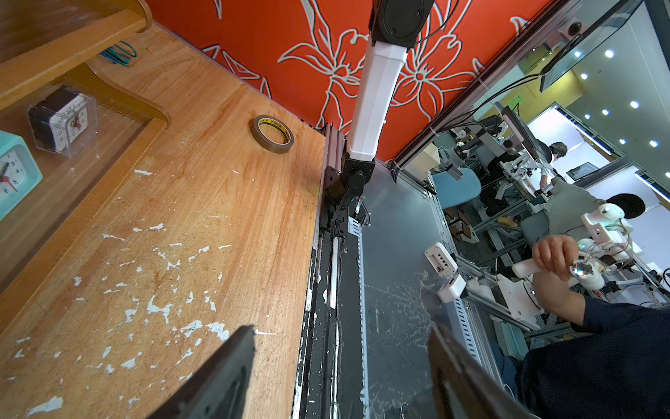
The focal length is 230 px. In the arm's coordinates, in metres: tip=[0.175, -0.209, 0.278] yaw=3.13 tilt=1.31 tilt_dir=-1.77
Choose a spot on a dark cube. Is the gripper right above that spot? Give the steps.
Dark cube: pixel (61, 121)
Spot straight below the gripper: (199, 406)
Offset right in the picture ≈ -0.240 m
Offset up in the picture ≈ 0.207 m
Picture right, in the arm's axes = (cos(yaw), sin(yaw)) = (cos(3.13), sin(3.13)) = (-1.000, 0.012)
Picture up, in the arm's axes = (-sin(yaw), cos(yaw)) = (-0.012, -1.000)
Move = offset right × picture right + offset up × picture up = -0.240 × (-1.000, 0.012) + 0.207 × (-0.012, -1.000) = (0.238, -0.210) m
Target = tip + move = (0.175, -0.209) + (0.238, -0.210) = (0.413, -0.419) m
Distance to move = √(0.238² + (-0.210)²) = 0.317 m
Lined up (within 0.02 m)? 0.317 ≥ 0.02, so no
